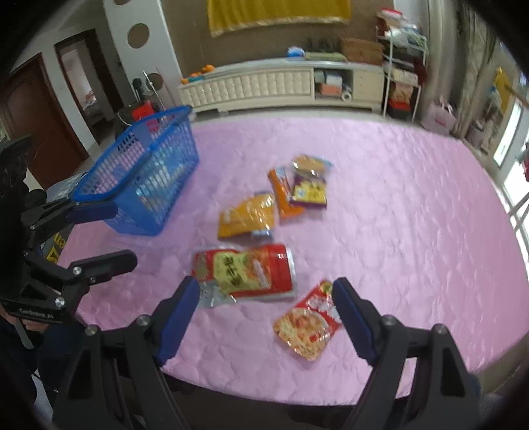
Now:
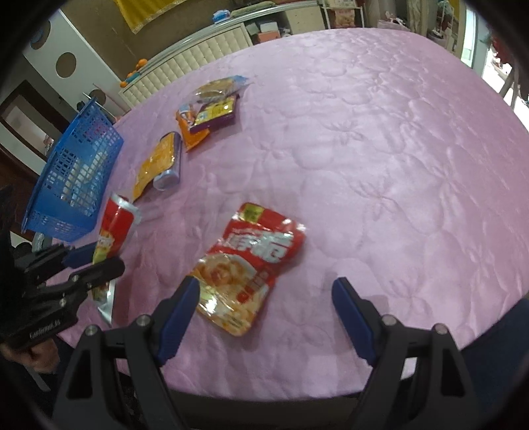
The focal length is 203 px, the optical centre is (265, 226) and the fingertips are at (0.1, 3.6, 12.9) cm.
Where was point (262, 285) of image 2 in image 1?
[326, 333]
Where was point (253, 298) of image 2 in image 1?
[320, 340]
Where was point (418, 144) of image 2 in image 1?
[432, 266]
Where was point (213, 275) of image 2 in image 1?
[297, 321]
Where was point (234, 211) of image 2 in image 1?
[317, 283]
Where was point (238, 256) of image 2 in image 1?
[318, 314]
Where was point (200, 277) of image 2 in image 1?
[288, 320]
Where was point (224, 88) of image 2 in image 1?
[318, 171]
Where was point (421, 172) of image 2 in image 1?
[427, 286]
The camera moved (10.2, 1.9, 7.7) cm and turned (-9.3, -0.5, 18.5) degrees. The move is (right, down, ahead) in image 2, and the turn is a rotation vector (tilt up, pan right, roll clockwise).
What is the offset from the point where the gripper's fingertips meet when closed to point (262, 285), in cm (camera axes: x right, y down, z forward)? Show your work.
Same point in image 1: (326, 333)
Lens distortion: too large to triangulate
Depth by eye ~ 12.8 cm
Right of the camera ~ -0.2 cm
Down from the camera ~ 3.9 cm
Offset = (right, down, depth) - fingertips = (-0.2, 3.9, 12.8) - (0.1, 3.6, 12.9) = (-0.3, 0.3, -0.1) cm
Between the fingers? yes
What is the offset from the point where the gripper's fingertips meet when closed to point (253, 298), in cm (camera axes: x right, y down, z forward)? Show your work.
Same point in image 1: (320, 340)
Lens distortion: too large to triangulate
Depth by eye ~ 12.4 cm
Right of the camera ~ -0.8 cm
Down from the camera ~ 4.6 cm
Offset = (right, down, depth) - fingertips = (-0.8, 4.6, 12.4) - (0.1, 3.6, 12.9) = (-0.9, 1.0, -0.5) cm
Between the fingers? yes
